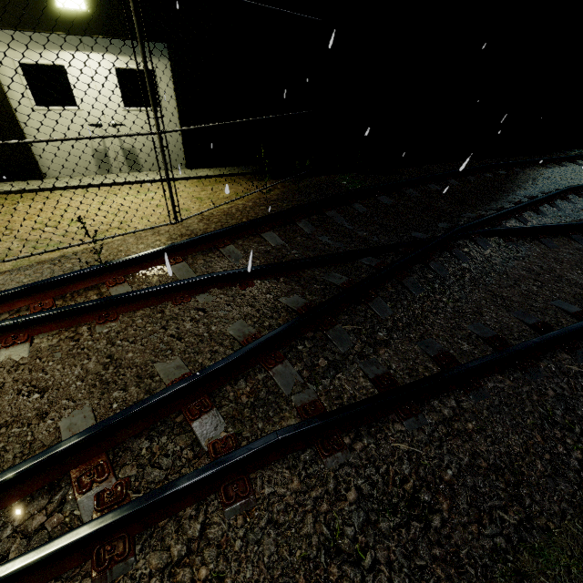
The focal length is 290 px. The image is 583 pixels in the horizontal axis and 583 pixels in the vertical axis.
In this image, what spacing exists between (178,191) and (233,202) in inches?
54.2

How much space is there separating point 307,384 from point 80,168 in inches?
287

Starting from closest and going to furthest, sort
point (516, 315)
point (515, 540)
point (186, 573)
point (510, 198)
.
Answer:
point (186, 573) < point (515, 540) < point (516, 315) < point (510, 198)

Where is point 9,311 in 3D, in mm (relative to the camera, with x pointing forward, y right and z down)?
(3096, -2994, 218)

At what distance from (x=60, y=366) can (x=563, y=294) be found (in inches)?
238

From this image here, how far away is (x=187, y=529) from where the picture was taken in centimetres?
179

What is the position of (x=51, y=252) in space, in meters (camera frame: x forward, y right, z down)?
(4.36, -3.59, -0.58)

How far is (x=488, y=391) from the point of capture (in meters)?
2.70

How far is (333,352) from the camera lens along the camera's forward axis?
2930mm

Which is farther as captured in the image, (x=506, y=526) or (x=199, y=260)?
(x=199, y=260)

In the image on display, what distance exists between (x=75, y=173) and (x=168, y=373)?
21.3 feet

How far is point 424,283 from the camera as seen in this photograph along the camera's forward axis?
3922 millimetres

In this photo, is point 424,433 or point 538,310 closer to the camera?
point 424,433

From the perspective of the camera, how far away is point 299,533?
1.83 m

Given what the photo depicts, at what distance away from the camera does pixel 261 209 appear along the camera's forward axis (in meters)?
5.50

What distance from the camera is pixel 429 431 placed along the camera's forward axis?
2.38 m

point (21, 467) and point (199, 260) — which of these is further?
point (199, 260)

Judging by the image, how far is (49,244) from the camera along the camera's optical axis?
14.9ft

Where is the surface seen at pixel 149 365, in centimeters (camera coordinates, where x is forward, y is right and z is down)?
(268, -130, 68)

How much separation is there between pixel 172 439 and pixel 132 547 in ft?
2.01

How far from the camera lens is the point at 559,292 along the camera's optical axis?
4062 millimetres

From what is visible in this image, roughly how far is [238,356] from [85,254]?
3148 millimetres

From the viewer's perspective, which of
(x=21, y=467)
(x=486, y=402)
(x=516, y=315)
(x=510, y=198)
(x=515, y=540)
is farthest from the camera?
(x=510, y=198)
